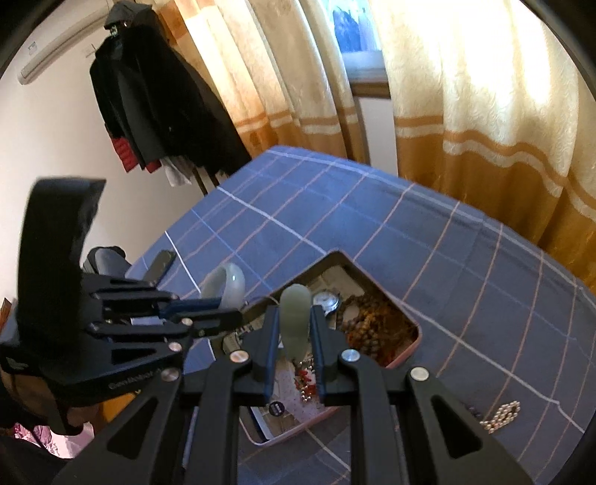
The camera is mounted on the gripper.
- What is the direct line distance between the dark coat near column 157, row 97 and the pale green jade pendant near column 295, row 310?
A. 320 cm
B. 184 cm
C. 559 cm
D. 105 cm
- D
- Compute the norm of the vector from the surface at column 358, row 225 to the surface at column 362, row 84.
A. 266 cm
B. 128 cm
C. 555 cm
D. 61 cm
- D
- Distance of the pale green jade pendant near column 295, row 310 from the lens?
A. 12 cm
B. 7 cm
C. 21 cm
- A
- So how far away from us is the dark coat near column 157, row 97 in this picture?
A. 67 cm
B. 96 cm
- A
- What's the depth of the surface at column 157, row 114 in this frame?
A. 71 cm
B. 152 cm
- A
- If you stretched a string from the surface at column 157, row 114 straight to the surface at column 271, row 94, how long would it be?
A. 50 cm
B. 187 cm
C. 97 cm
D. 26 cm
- A
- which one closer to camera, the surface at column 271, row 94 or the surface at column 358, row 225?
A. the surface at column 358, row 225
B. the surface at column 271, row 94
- A
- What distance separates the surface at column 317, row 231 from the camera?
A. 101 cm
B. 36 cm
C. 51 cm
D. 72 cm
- B
